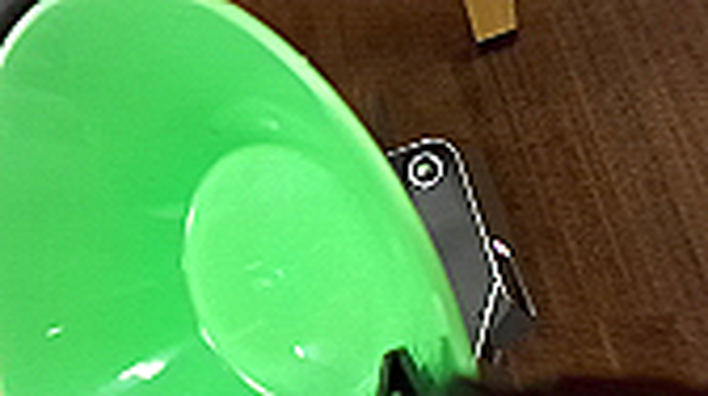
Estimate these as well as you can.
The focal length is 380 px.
<question>Find the larger bowl. Give the pixel, then the depth in inches.</question>
<answer>column 212, row 212, 7 inches</answer>
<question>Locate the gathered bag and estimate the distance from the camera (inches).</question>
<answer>This photo doesn't show any gathered bag.</answer>
